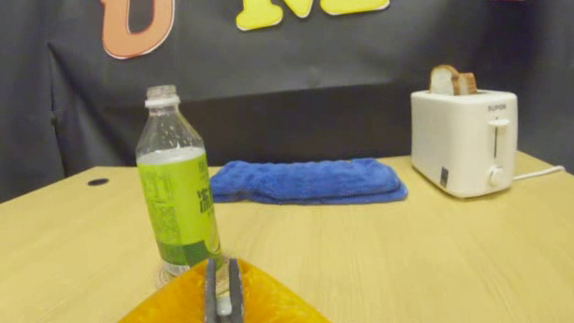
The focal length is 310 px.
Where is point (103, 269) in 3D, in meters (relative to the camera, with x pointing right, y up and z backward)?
(-0.207, -0.155, -0.288)

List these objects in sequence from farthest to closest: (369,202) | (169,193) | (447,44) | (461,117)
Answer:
(447,44) → (369,202) → (461,117) → (169,193)

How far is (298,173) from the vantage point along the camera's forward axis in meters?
0.58

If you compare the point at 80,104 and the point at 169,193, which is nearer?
the point at 169,193

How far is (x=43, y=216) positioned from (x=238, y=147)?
18.59 inches

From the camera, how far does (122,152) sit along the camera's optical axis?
0.81 meters

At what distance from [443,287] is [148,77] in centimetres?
80.4

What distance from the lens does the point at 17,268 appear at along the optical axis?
0.25 metres

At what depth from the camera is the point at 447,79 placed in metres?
0.46

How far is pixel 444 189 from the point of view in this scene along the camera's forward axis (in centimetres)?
43.6

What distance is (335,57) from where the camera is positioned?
598 millimetres

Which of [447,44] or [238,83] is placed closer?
[447,44]

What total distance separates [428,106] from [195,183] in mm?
414

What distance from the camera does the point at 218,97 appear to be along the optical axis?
26.56 inches

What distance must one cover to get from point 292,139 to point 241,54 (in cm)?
25.0

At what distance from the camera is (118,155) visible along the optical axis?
81.8 cm

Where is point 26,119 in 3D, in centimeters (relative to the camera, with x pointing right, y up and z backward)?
(-81.5, 12.8, -68.1)

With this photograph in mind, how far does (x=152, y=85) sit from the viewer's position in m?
0.71

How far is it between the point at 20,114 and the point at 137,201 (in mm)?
615

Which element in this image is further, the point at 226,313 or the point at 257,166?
the point at 257,166

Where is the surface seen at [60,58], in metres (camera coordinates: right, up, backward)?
(-0.735, 0.376, -0.726)

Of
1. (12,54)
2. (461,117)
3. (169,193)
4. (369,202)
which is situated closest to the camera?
(169,193)

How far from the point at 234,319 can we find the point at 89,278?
27.8 centimetres
